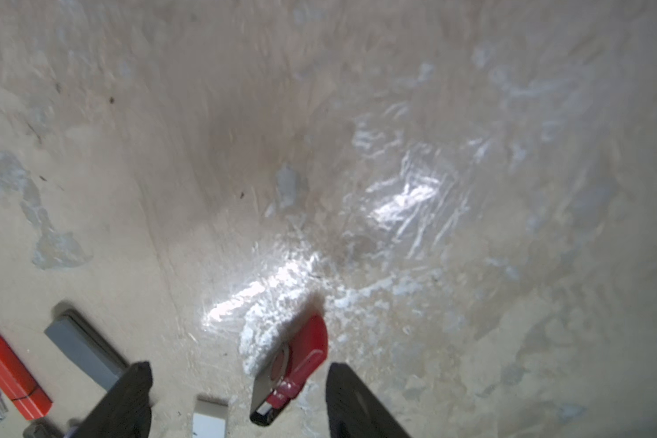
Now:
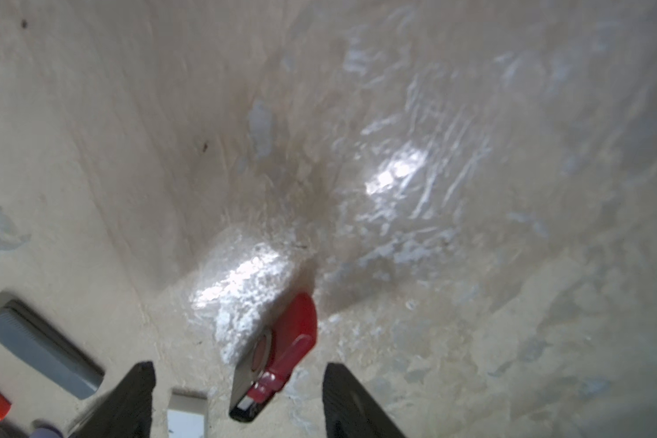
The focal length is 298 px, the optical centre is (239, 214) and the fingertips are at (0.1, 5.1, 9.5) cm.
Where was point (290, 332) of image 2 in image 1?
[305, 347]
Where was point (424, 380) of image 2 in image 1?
[420, 398]
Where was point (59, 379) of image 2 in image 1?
[102, 381]
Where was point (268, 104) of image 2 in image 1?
[293, 166]
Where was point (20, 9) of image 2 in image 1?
[110, 90]
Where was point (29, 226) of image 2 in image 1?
[93, 249]
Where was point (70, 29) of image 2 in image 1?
[146, 105]
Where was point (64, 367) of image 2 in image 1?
[108, 370]
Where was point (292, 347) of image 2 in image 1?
[307, 360]
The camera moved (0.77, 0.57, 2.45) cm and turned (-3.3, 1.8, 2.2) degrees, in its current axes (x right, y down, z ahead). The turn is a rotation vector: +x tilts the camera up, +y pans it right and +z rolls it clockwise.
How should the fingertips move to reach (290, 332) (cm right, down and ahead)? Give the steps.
Same point in image 1: (305, 347)
Lens distortion: small
With the camera's turn undone = (305, 347) rotated by (3.3, -1.8, -2.2) degrees = (298, 324)
Disparity in x = 298 - 290 = 8 px, too small to triangulate
Depth by eye: about 10.2 cm
Right of the camera: about 1.8 cm
Down from the camera: about 3.8 cm
Offset = (right, down, depth) - fingertips = (1.8, 3.8, 10.2) - (0.1, 5.1, 9.5) = (1.7, -1.3, 0.7) cm
Would the fingertips close on that exact spot? maybe
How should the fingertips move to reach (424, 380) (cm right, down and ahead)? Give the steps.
Same point in image 1: (420, 398)
Lens distortion: small
With the camera's turn undone = (420, 398) rotated by (3.3, -1.8, -2.2) degrees = (408, 366)
Disparity in x = 408 - 424 = -16 px
Pixels from centre = 408 - 239 = 169 px
Depth = (focal length * move right - pixels from centre * move ahead) / disparity = (298 * 0.77 - 169 * 2.45) / (-16) = (229.46 - 414.05) / (-16) = -184.59 / (-16) = 11.5 cm
Right of the camera: about 7.2 cm
Down from the camera: about 6.0 cm
Offset = (right, down, depth) - fingertips = (7.2, 6.0, 11.5) - (0.1, 5.1, 9.5) = (7.1, 0.9, 2.0) cm
Would the fingertips close on that exact spot? no
